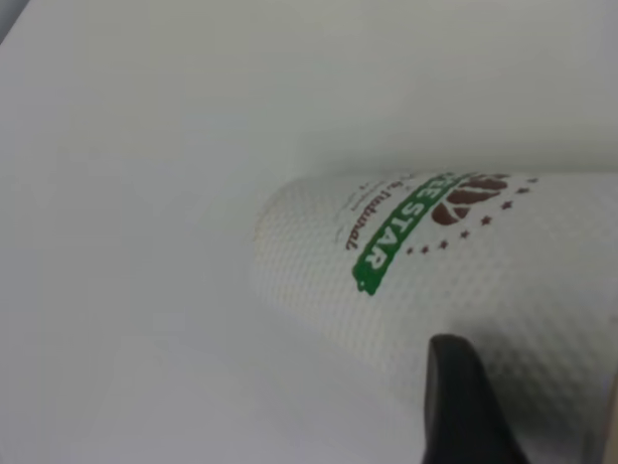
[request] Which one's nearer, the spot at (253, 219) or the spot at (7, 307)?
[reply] spot at (253, 219)
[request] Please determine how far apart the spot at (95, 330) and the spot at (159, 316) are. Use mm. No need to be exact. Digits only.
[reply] 70
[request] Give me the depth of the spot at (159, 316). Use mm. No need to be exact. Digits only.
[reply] 353
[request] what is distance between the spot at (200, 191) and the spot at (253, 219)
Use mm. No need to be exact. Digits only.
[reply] 39
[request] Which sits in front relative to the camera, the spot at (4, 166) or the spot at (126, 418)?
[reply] spot at (126, 418)
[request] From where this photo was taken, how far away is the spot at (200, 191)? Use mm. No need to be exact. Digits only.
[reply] 320
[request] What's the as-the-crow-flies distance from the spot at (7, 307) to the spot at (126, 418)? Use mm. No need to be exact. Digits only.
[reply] 155
